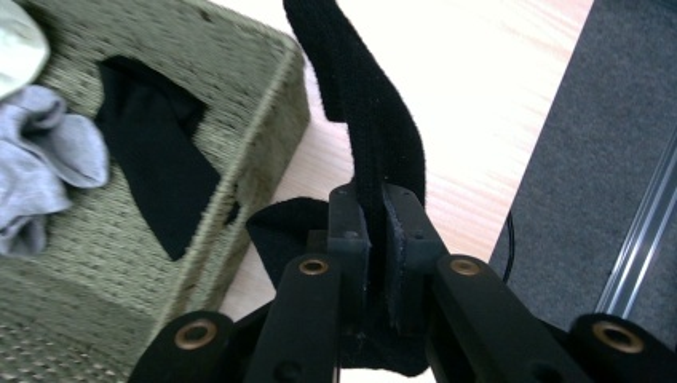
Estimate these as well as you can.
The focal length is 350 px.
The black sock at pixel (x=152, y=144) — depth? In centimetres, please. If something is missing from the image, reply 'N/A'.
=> Somewhere near 27.8 centimeters.
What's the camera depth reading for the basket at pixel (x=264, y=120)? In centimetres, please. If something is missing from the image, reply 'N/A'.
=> 18.0 centimeters from the camera.
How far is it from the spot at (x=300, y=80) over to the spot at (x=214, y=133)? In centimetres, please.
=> Roughly 11.9 centimeters in a straight line.
